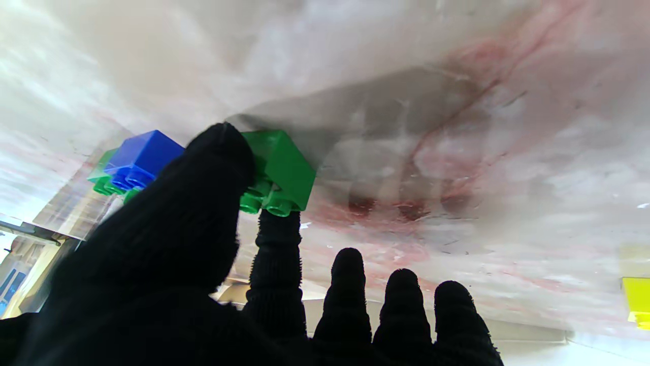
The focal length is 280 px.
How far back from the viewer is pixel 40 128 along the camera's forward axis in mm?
148

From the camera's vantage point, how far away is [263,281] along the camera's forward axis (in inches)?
4.92

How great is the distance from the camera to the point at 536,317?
1.056 feet

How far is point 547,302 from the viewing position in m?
0.251

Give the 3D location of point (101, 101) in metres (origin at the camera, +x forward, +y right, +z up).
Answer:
(0.113, -0.094, 0.035)

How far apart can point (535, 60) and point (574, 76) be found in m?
0.011

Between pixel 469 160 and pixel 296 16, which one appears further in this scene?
pixel 469 160

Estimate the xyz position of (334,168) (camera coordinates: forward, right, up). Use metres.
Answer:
(0.122, 0.003, 0.009)

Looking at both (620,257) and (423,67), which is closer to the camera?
(423,67)

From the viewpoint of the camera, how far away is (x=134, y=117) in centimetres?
11.9

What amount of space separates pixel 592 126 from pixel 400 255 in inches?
6.21

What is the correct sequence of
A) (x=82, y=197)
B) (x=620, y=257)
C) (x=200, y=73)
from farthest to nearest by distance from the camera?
(x=82, y=197)
(x=620, y=257)
(x=200, y=73)

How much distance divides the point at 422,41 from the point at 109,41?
9.2 cm

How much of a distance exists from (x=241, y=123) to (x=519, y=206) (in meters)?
0.121

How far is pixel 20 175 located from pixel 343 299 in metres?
0.307

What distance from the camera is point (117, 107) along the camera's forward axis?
0.115 metres

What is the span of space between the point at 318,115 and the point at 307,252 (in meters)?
0.200

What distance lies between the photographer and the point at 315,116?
9.5 cm

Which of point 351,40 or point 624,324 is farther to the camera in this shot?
point 624,324

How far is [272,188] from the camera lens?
106 mm

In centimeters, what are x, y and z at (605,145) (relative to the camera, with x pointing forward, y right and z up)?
(8.0, 8.1, 1.2)

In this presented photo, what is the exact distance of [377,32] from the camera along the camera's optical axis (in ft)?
0.213

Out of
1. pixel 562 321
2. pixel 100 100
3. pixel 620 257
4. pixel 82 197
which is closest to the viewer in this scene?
pixel 100 100
